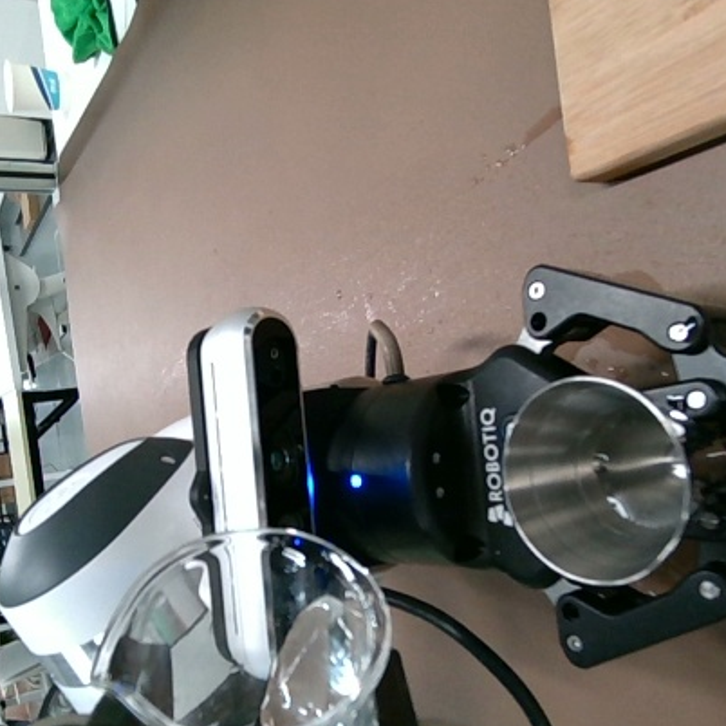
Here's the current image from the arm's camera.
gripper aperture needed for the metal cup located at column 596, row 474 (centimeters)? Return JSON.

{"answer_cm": 4.9}

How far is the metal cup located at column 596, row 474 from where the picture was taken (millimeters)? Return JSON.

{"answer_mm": 205}

